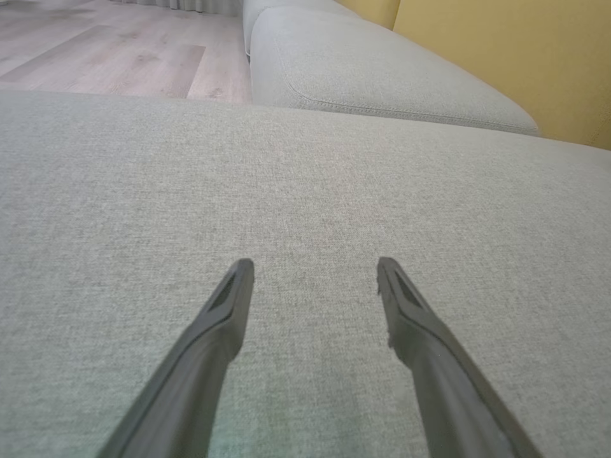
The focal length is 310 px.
Between point (x=359, y=434) and the yellow back cushion at pixel (x=575, y=63), the distance is eighty-four centimetres.
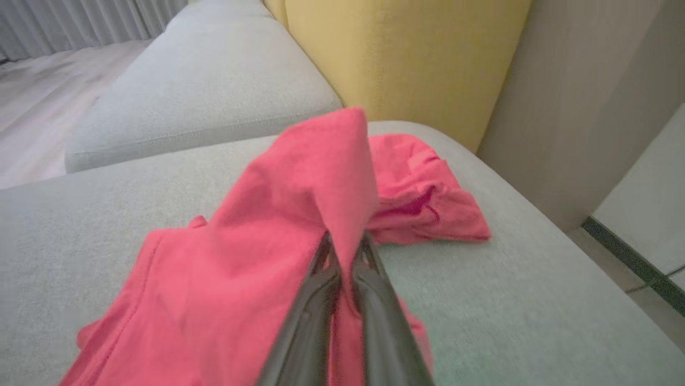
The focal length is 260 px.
Between point (x=215, y=265) and point (x=99, y=16), the distance is three hundred ninety-nine centimetres.
